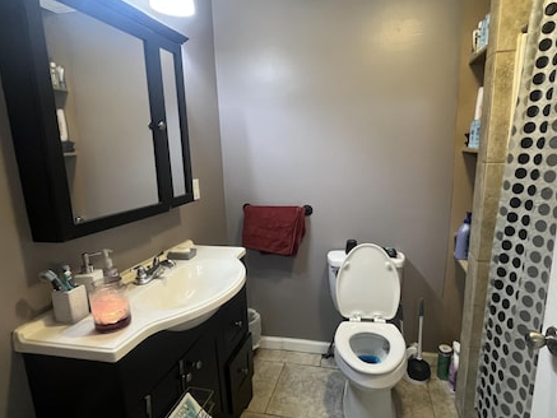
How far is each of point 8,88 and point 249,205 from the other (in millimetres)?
1385

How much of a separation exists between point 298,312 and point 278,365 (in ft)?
1.20

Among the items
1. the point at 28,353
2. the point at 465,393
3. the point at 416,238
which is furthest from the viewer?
the point at 416,238

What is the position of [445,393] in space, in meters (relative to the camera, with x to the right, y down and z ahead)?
(0.99, 1.08, 1.85)

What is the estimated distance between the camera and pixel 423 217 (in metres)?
1.96

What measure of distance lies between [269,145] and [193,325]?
4.20ft

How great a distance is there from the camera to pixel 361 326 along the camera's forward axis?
182 centimetres

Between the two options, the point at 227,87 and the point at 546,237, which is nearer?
the point at 546,237

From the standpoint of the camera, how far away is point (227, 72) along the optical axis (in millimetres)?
2134

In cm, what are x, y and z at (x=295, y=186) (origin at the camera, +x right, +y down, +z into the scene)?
(12, -14, 213)

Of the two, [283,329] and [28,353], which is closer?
[28,353]

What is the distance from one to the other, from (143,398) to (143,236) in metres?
0.71

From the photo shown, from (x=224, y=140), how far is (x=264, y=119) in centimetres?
30

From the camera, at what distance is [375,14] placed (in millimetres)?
1855

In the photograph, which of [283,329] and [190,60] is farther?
[283,329]

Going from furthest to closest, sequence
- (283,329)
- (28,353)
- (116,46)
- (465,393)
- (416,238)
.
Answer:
(283,329) → (416,238) → (465,393) → (116,46) → (28,353)

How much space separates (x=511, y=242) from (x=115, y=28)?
174 centimetres

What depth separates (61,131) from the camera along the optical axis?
42.8 inches

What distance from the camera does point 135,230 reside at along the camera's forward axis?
149 cm

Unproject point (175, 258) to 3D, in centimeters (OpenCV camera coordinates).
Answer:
(-49, 24, 163)

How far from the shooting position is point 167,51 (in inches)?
63.6

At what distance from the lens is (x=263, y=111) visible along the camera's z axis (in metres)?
2.11

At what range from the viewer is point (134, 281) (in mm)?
1379
